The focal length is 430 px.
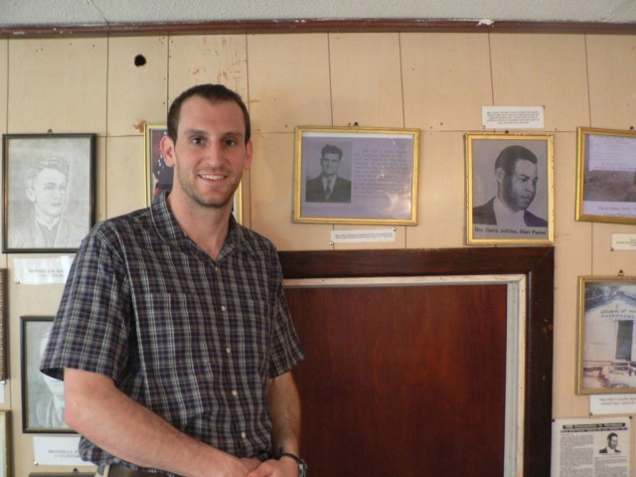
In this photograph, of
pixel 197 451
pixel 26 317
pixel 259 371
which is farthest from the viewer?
pixel 26 317

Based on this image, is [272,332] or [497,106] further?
[497,106]

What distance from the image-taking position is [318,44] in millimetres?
1415

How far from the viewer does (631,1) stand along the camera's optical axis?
52.4 inches

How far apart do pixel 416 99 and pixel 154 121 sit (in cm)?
86

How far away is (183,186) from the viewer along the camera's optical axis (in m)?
1.07

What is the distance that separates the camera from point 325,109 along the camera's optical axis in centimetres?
142

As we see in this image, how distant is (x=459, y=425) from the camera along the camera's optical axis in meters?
1.46

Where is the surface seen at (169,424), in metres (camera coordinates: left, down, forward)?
(0.32, 0.40, 0.94)

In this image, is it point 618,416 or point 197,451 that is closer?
point 197,451

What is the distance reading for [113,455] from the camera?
0.94 meters

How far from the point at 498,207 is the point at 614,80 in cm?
59

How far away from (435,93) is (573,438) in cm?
125

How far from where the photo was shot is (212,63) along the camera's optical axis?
1.40 metres

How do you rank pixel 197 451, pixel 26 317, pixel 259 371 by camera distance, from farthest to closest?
pixel 26 317, pixel 259 371, pixel 197 451

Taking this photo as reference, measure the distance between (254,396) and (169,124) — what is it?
72cm

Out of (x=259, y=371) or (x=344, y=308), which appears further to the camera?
(x=344, y=308)

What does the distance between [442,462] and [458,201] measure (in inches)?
34.7

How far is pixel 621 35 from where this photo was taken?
148 cm

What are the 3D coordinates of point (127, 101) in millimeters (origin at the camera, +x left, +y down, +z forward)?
(618, -444, 1401)

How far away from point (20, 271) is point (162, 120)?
675 millimetres

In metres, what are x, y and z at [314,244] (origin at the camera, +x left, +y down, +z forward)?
(0.01, 0.02, 1.41)

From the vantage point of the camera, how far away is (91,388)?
88 centimetres
